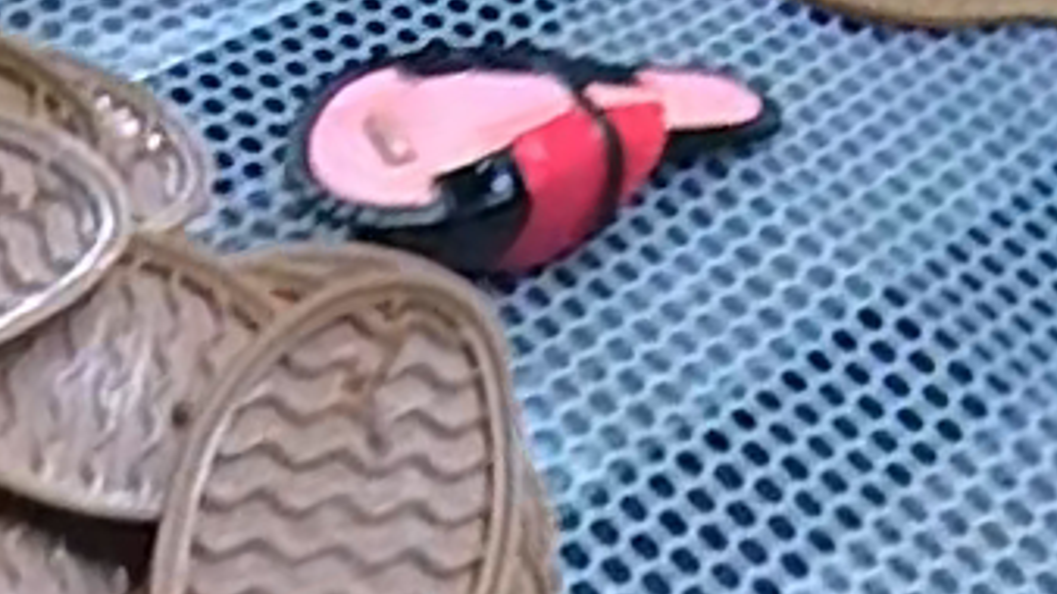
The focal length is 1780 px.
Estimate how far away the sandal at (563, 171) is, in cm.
70.6
